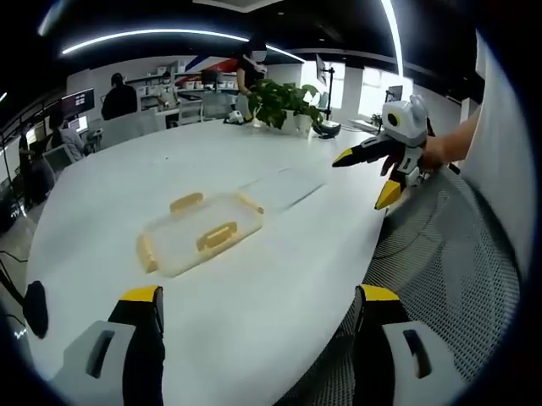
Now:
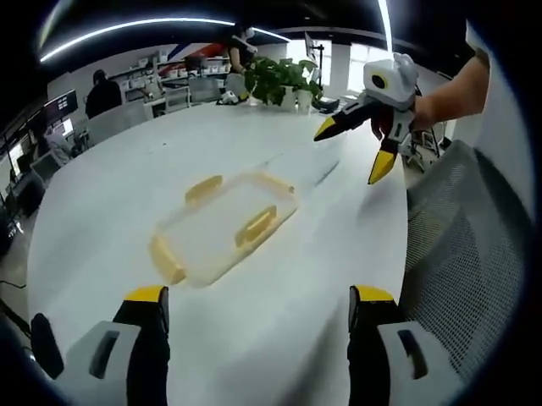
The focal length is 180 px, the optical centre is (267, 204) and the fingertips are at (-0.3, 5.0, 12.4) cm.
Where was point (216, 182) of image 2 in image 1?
[196, 198]
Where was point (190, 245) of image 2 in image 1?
[166, 245]
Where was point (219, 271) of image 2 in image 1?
[183, 268]
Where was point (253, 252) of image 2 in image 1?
[213, 257]
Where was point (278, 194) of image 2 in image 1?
[248, 213]
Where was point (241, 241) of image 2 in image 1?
[202, 246]
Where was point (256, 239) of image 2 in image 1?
[216, 247]
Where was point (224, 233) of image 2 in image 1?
[194, 240]
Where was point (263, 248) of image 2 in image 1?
[223, 255]
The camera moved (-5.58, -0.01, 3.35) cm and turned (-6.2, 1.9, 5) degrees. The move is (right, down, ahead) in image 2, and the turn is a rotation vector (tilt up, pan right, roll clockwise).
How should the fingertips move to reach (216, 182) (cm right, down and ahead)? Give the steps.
Match in image 1: (196, 198)
Lens distortion: too large to triangulate
Depth ≈ 24.2 cm
Right of the camera ≈ -7.1 cm
Down from the camera ≈ -3.1 cm
From the fingertips = (right, down, depth) − fingertips = (-7.1, -3.1, 24.2) − (-0.3, 5.0, 12.4) = (-6.8, -8.1, 11.8) cm
Between the fingers? no
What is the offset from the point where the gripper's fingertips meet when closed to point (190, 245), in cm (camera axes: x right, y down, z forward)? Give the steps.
Match in image 1: (166, 245)
Lens distortion: too large to triangulate
Depth ≈ 18.6 cm
Right of the camera ≈ -8.6 cm
Down from the camera ≈ 4.6 cm
From the fingertips = (right, down, depth) − fingertips = (-8.6, 4.6, 18.6) − (-0.3, 5.0, 12.4) = (-8.3, -0.4, 6.2) cm
Between the fingers? no
